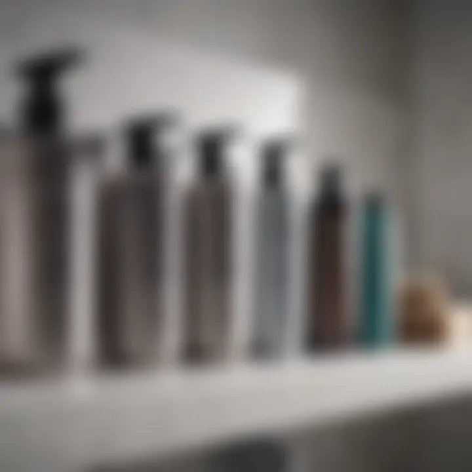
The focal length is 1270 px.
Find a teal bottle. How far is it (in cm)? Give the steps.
Pixel: (375, 273)
Edge pixels: (375, 193), (377, 345)
Span in the image = √((377 − 375)² + (345 − 193)²) = 152 px
True span ≈ 16.1 cm
Depth = focal length × true span ÷ span in the image = 1270 × 16.1 ÷ 152 = 134.5 cm
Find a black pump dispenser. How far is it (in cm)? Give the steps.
Pixel: (44, 91)
Edge pixels: (36, 134), (52, 52)
Span in the image = √((52 − 36)² + (134 − 52)²) = 84 px
True span ≈ 6.8 cm
Depth = focal length × true span ÷ span in the image = 1270 × 6.8 ÷ 84 = 102.8 cm
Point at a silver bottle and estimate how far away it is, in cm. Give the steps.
Pixel: (272, 255)
Edge pixels: (270, 355), (274, 139)
Span in the image = √((274 − 270)² + (355 − 139)²) = 216 px
True span ≈ 20.4 cm
Depth = focal length × true span ÷ span in the image = 1270 × 20.4 ÷ 216 = 119.9 cm
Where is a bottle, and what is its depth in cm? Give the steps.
Pixel: (133, 248)
Edge pixels: (123, 366), (145, 118)
Span in the image = √((145 − 123)² + (366 − 118)²) = 249 px
True span ≈ 21.2 cm
Depth = focal length × true span ÷ span in the image = 1270 × 21.2 ÷ 249 = 108.1 cm
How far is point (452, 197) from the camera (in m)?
1.791
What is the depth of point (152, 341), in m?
1.071
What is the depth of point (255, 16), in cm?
151.7
